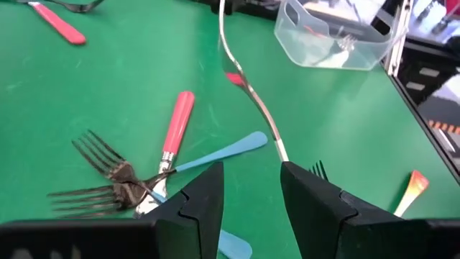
Estimate the straight-line distance from the gripper tips to the pink handle at (185, 99). Reply in plain English.
Answer:
It's 182 mm.
Is the fingertip distance to the red handle at (72, 35) shorter than 500 mm?
Answer:
yep
